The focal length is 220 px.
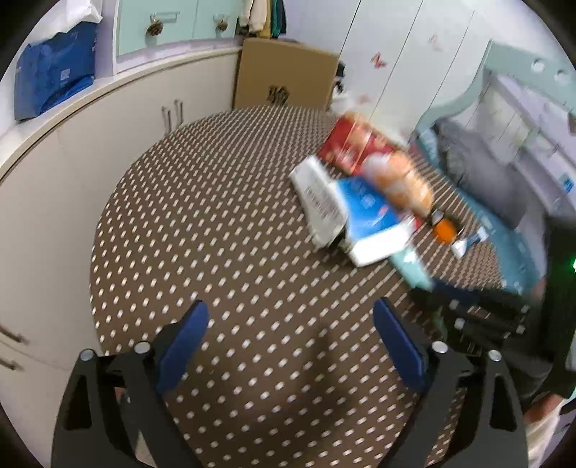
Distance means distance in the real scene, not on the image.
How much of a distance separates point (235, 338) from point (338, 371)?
7.3 centimetres

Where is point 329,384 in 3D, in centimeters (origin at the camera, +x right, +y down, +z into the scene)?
(2.7, 9.6, 12.5)

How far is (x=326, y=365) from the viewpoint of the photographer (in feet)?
0.435

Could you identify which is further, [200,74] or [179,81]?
[200,74]

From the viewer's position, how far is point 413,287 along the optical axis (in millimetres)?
178

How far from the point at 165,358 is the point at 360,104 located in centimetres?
181.3

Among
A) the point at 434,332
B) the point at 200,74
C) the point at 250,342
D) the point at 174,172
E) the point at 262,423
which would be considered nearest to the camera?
the point at 262,423

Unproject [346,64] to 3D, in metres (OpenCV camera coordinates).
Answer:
(0.401, -1.258, 1.173)

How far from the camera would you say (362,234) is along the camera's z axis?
0.619 feet

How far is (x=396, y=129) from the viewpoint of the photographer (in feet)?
4.831

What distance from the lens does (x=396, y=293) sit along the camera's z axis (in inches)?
7.06

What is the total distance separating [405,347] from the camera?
0.244 feet

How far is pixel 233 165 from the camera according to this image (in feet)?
0.785

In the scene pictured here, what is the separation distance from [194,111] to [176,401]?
0.850 m

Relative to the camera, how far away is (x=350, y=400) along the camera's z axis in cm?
11.9

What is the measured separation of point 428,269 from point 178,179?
0.287 meters

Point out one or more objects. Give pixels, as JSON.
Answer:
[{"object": "bed", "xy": [486, 173]}, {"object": "blue bag", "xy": [54, 83]}]

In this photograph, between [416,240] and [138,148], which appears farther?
[138,148]
